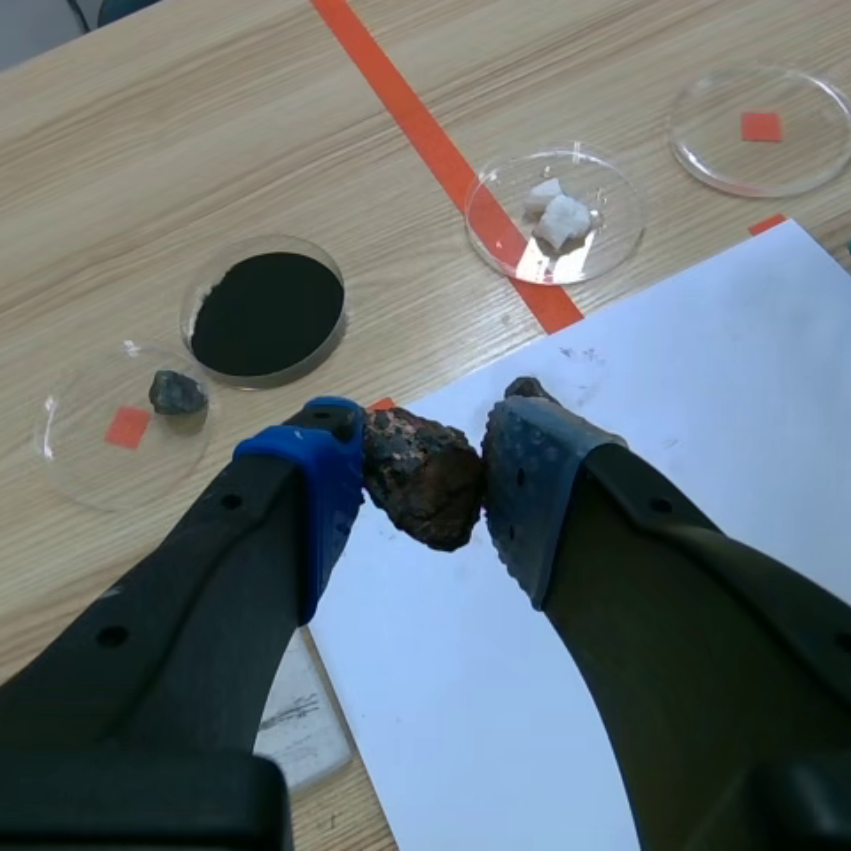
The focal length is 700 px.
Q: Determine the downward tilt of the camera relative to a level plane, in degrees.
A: 64
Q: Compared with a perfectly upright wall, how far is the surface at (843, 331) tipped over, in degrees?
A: 90
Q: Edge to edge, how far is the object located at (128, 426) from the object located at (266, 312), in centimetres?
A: 3.7
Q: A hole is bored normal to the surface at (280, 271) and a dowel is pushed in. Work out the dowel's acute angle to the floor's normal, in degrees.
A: 1
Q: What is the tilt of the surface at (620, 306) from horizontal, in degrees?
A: 0
